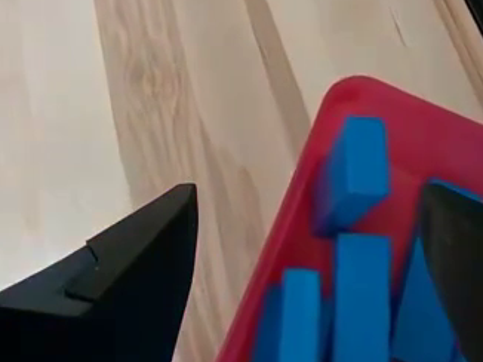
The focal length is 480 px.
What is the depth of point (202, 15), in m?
0.294
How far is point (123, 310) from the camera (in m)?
0.065
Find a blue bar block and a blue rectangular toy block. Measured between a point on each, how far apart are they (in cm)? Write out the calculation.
Blue bar block: pixel (298, 344), depth ≈ 18.1 cm
Blue rectangular toy block: pixel (351, 189), depth ≈ 16.6 cm
Gap across the image ≈ 6.3 cm
Depth gap = 18.1 − 16.6 = 1.5 cm
Straight-line distance = √(gap across the image² + depth gap²) = √(6.3² + 1.5²) = 6.5 cm
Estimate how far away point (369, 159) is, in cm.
16.9
